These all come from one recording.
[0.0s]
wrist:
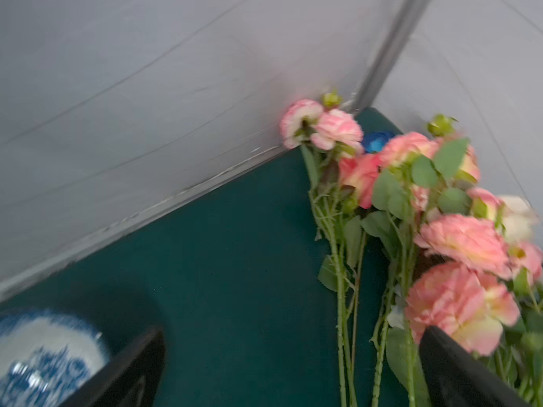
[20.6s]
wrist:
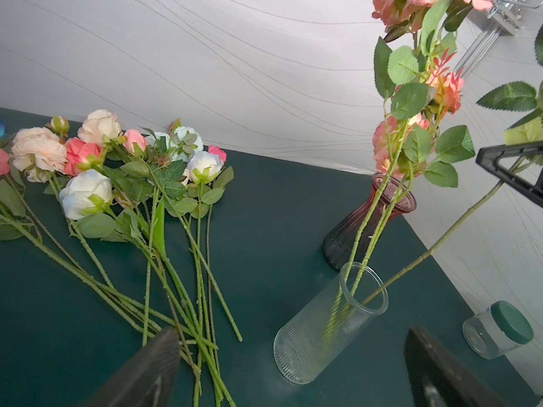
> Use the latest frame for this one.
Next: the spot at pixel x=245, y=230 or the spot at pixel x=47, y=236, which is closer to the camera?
The spot at pixel x=47, y=236.
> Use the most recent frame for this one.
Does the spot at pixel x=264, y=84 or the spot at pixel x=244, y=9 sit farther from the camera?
The spot at pixel x=264, y=84.
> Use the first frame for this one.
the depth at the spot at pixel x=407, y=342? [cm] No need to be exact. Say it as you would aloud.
Twenty-three centimetres.
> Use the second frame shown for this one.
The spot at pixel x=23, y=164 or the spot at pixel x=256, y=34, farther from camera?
The spot at pixel x=256, y=34.
